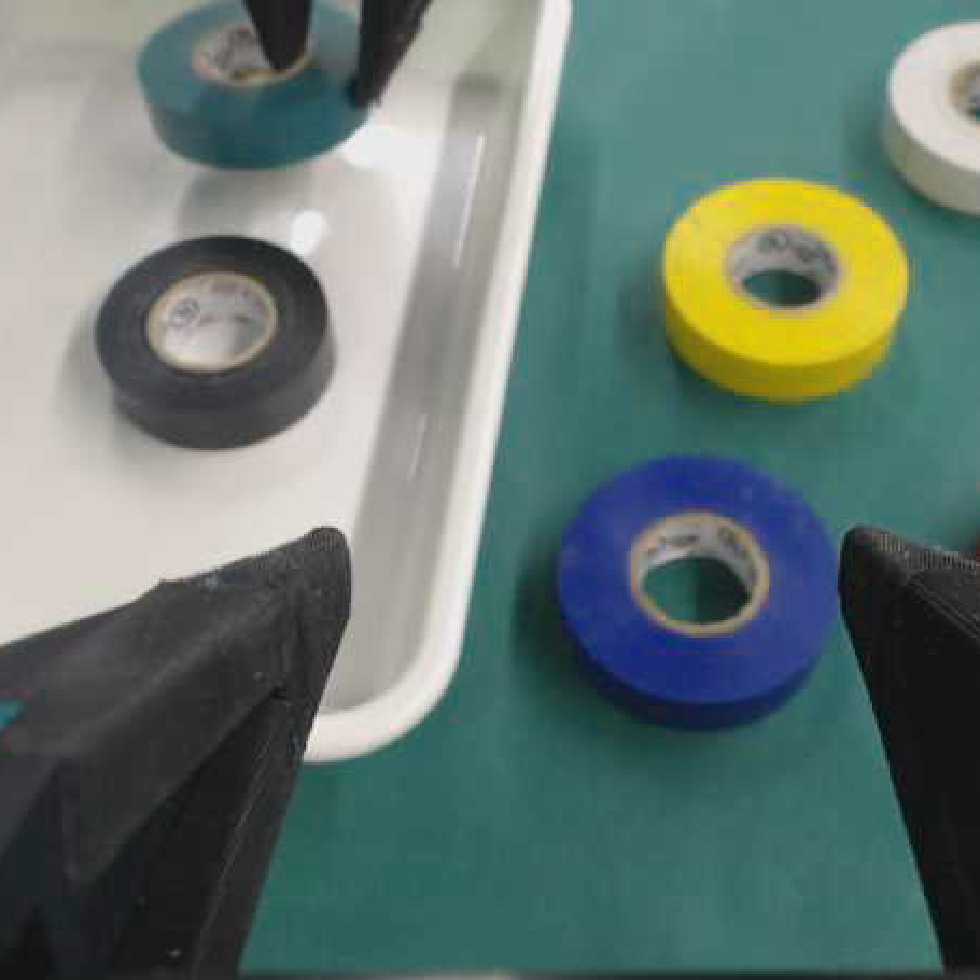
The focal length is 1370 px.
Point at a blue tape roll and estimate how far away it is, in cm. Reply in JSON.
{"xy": [690, 677], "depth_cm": 34.6}
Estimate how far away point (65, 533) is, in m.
0.383
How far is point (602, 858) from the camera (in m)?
0.339
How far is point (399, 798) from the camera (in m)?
0.347
